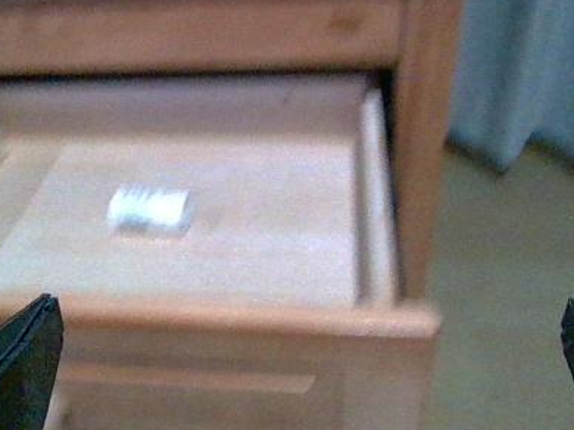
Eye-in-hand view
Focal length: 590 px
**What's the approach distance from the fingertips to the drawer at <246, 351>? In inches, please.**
4.8

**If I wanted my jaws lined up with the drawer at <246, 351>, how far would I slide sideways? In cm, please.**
left 1.5

